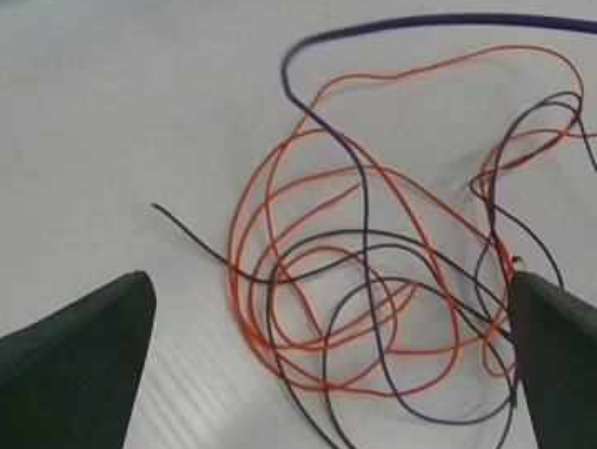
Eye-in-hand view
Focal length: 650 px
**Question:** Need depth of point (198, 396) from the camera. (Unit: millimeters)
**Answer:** 285

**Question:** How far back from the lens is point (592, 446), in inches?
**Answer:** 4.0

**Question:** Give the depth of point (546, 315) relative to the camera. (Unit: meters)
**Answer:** 0.124

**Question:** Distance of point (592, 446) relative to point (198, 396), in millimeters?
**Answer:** 208

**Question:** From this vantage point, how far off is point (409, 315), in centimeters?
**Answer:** 32.4

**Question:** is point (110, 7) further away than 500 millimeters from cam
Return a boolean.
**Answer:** False

